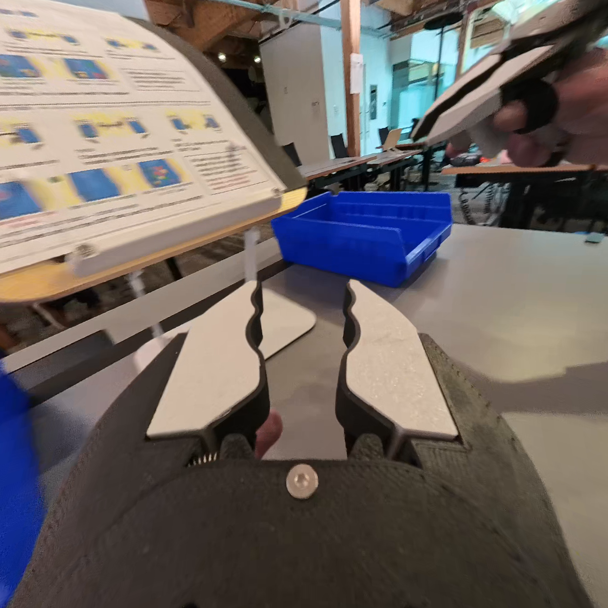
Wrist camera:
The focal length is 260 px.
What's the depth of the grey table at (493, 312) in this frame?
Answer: Roughly 332 mm.
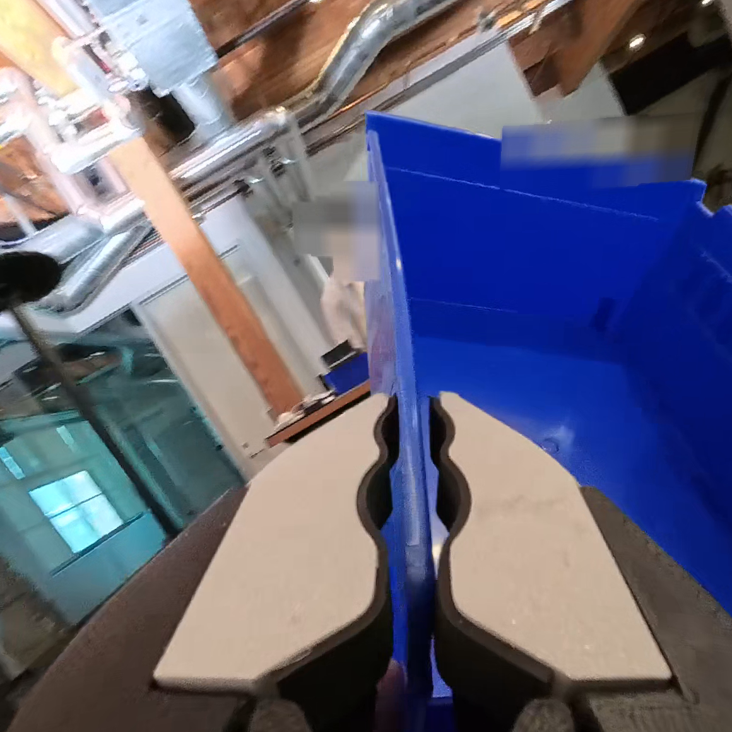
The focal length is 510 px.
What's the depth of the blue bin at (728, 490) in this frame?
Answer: Roughly 238 mm.
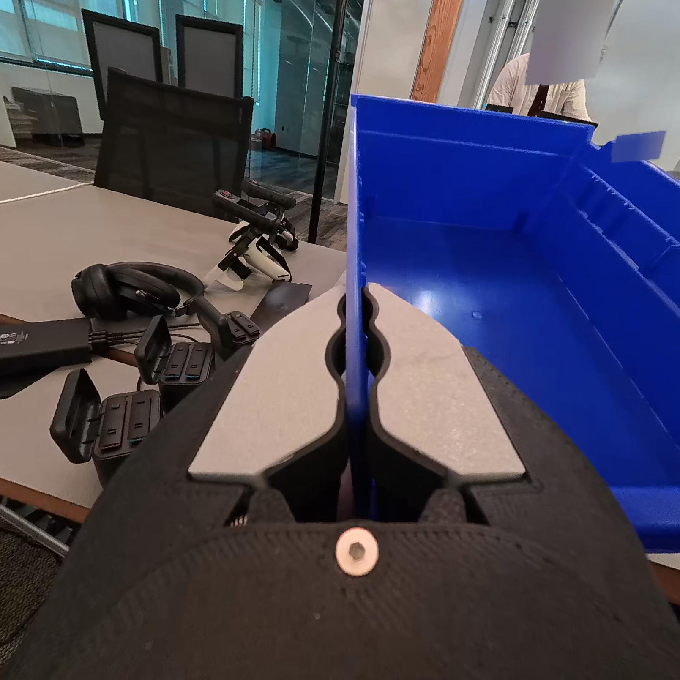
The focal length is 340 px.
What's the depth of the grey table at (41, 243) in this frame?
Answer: Roughly 676 mm.
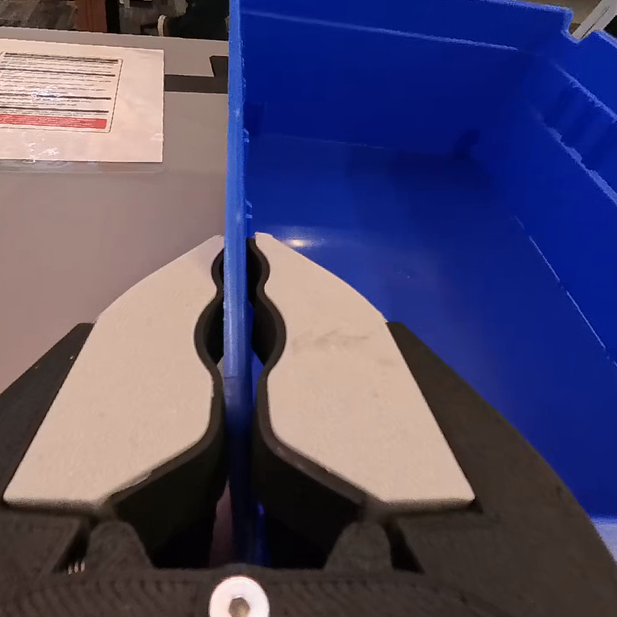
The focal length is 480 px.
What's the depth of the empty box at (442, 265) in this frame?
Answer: Roughly 277 mm.
